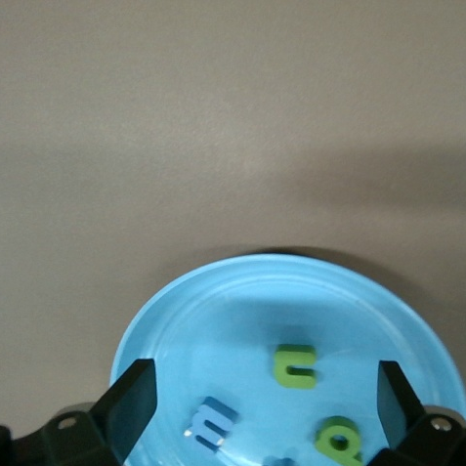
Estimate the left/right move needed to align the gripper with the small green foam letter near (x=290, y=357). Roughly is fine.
About 0.01 m to the right.
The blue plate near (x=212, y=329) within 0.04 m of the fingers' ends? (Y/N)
N
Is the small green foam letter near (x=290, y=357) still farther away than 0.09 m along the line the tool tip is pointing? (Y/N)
N
